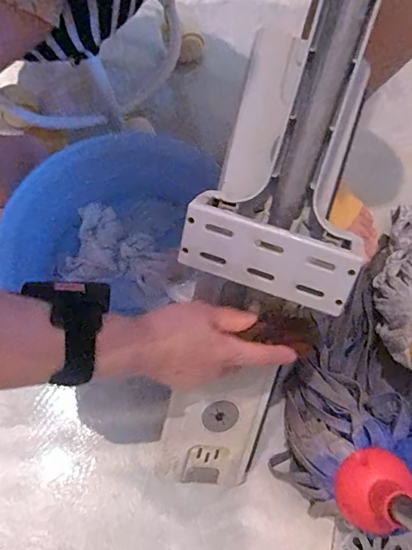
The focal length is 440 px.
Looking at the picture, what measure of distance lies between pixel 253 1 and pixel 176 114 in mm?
277

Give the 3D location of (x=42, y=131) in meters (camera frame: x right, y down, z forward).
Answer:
(-0.211, -0.184, 0.588)

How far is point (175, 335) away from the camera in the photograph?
34.4 cm

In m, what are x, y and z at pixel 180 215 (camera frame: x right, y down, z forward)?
(-0.033, -0.078, 0.598)

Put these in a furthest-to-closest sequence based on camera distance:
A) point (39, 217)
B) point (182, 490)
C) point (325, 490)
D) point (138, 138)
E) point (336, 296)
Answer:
point (138, 138), point (39, 217), point (182, 490), point (325, 490), point (336, 296)

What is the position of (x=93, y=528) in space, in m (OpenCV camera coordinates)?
(-0.126, 0.283, 0.477)

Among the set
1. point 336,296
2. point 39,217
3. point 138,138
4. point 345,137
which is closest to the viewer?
point 336,296

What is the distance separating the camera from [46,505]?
1.602 feet

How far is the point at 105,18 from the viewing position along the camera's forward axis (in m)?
0.487

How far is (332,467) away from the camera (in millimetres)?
436

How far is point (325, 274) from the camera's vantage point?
327mm

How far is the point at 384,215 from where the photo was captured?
1.995ft

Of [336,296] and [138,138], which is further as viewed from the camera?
[138,138]

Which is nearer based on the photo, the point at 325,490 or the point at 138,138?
the point at 325,490

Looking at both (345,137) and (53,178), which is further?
(53,178)

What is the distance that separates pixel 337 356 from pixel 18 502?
0.401m

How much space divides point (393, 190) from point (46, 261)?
474 mm

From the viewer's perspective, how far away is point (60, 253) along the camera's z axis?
545 mm

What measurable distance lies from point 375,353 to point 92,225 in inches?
14.86

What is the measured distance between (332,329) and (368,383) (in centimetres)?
7.5

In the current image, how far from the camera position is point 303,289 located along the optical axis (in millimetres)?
336

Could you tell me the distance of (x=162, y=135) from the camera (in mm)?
624

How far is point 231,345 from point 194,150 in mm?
350
